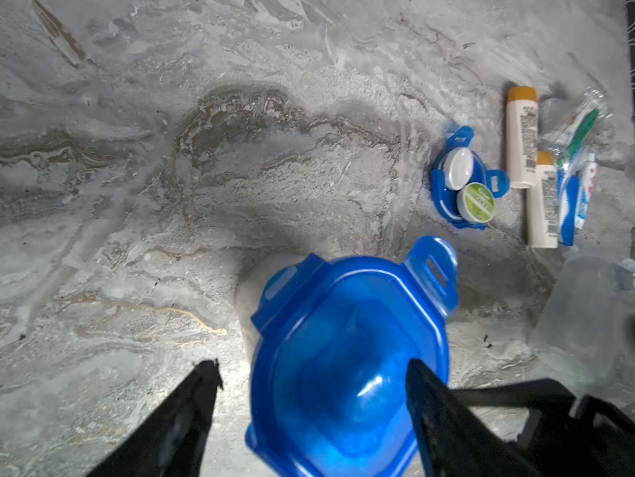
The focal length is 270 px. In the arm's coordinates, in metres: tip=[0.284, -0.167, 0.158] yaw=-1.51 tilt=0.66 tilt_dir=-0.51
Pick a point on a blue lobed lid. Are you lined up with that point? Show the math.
Blue lobed lid: pixel (349, 350)
Going straight down, the gripper lands at: (306, 369)
Gap right in the picture ≈ 0.016 m
Gap up in the picture ≈ 0.005 m
Picture right, in the arm's axes = (cos(yaw), sin(yaw)) = (cos(-1.51), sin(-1.51)) = (0.061, -0.998)
Picture up, in the arm's axes = (-sin(yaw), cos(yaw)) = (0.998, 0.061)
Move = gap right * picture right + gap up * picture up = 0.016 * (0.061, -0.998) + 0.005 * (0.998, 0.061) = (0.006, -0.016) m
Goal = tip + move = (0.284, -0.167) + (0.006, -0.016) = (0.290, -0.183) m
Distance to move = sqrt(0.006^2 + (-0.016)^2) = 0.017 m
Lined up (within 0.02 m)? 0.017 < 0.02, so yes
